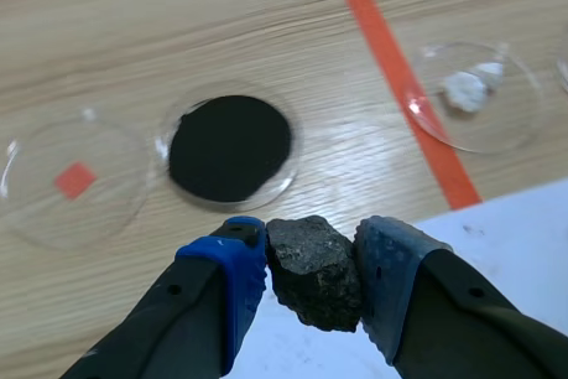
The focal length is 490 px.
distance from the dark mineral at (314, 281) to the empty petri dish at (73, 181):
21.7 cm.
the empty petri dish grasp width:
9.6 cm.
